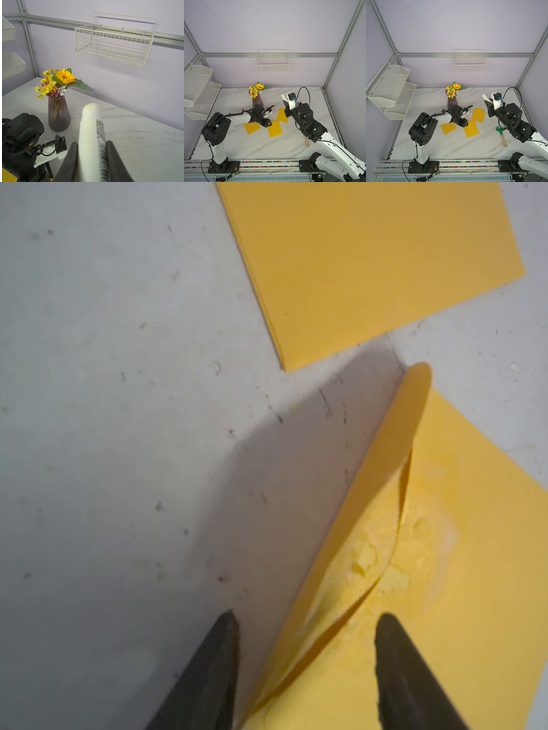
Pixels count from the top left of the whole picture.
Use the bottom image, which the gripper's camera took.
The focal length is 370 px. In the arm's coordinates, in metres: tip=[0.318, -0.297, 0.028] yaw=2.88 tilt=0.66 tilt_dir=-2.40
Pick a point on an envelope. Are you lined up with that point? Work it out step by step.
Envelope: at (477, 557)
Spot straight below the gripper: (310, 633)
Error right in the image ≈ 0.058 m
Error up in the image ≈ 0.012 m
Image right, in the arm's axes = (cos(yaw), sin(yaw)) = (cos(2.88), sin(2.88)) = (-0.966, 0.259)
Image up, in the arm's axes = (-sin(yaw), cos(yaw)) = (-0.259, -0.966)
Move = error right * image right + error up * image up = 0.058 * (-0.966, 0.259) + 0.012 * (-0.259, -0.966) = (-0.059, 0.003) m
Target = tip + move = (0.318, -0.297) + (-0.059, 0.003) = (0.259, -0.294) m
Length of the move = sqrt((-0.059)^2 + 0.003^2) = 0.059 m
Lined up (within 0.02 m)? 0.059 >= 0.02, so no
